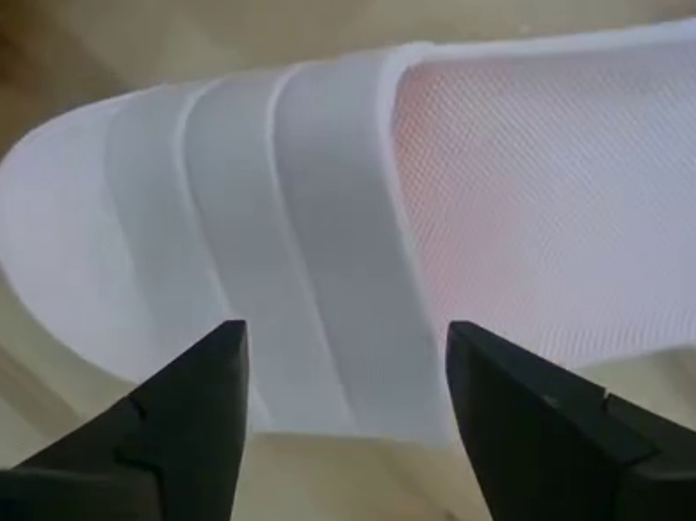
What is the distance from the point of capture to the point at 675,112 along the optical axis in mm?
163

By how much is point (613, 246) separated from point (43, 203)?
165mm

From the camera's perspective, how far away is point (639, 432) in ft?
0.223

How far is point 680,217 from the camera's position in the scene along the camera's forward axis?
17.2 cm

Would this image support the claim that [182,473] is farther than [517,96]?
No

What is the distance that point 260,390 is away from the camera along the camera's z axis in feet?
0.508

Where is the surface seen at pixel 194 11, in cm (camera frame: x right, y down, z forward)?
(-4.5, -7.4, 16.7)

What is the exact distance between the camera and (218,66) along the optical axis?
17.2 centimetres

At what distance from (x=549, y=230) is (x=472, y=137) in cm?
3.6

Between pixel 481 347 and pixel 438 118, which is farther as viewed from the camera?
pixel 438 118

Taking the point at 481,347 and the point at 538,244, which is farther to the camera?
the point at 538,244

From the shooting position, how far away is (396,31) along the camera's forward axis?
0.559 ft

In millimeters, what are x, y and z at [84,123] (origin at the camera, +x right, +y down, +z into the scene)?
(-71, -37, 151)

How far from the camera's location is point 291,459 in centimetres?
21.8

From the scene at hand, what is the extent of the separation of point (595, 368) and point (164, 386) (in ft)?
0.517

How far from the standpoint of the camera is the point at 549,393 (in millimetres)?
77

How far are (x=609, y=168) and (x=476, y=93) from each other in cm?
4.4
